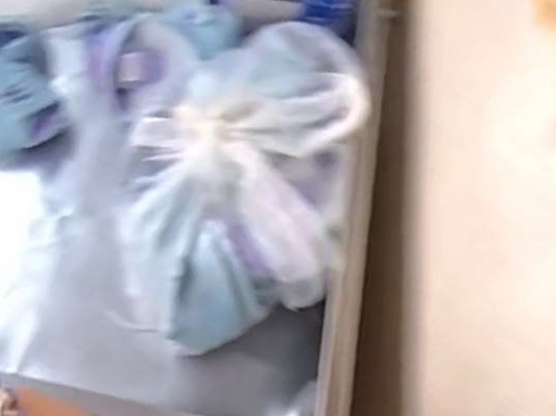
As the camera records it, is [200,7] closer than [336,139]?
No

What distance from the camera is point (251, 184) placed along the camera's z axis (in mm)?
627

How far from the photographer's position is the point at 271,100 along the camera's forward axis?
0.656m

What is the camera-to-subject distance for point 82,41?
91.5 cm

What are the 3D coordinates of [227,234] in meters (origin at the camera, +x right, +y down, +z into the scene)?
(-0.051, 0.027, 0.617)

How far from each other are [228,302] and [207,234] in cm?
7.3

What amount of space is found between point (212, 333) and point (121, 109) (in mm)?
391

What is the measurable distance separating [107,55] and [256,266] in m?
0.404

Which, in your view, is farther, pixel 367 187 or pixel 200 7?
pixel 200 7

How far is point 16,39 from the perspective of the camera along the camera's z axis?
34.21 inches

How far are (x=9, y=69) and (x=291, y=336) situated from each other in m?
0.533

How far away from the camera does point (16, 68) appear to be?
863 mm

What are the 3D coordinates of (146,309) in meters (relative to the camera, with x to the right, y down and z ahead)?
(-0.147, 0.113, 0.684)

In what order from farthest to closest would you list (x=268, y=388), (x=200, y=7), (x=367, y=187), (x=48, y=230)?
(x=200, y=7)
(x=48, y=230)
(x=268, y=388)
(x=367, y=187)

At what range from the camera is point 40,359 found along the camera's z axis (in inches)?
26.40

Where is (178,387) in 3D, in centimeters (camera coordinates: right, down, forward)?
(-11.0, 19.9, 67.5)

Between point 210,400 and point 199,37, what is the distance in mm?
494

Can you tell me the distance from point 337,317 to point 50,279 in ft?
1.272

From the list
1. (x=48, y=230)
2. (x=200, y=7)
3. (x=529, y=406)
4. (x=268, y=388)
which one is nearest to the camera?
(x=529, y=406)

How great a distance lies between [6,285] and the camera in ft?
2.462

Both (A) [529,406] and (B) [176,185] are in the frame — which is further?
(B) [176,185]

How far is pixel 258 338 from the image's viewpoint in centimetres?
70.1

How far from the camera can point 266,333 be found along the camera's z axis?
0.703m
